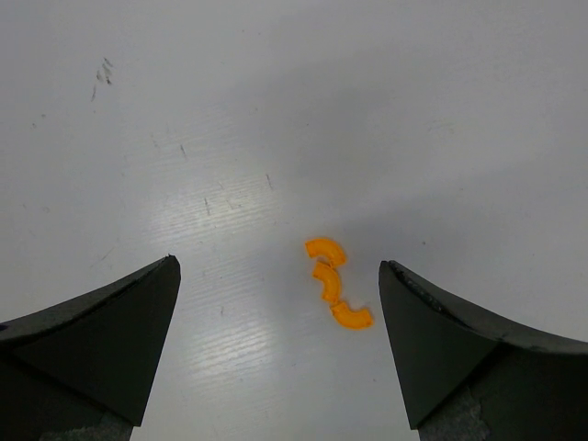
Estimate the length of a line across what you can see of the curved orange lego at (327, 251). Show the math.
True span ≈ 4.1 cm
Edge pixels: (306, 242), (345, 259)
Apparent span = sqrt((345 - 306)^2 + (259 - 242)^2) = 43 px
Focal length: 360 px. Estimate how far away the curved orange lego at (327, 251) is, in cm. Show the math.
Depth = focal length * true span / apparent span = 360 * 4.1 / 43 = 34.3 cm
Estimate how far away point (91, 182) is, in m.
0.343
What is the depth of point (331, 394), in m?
0.349
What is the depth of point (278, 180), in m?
0.345
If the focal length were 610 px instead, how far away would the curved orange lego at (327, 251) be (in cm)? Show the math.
Depth = focal length * true span / apparent span = 610 * 4.1 / 43 = 58.2 cm
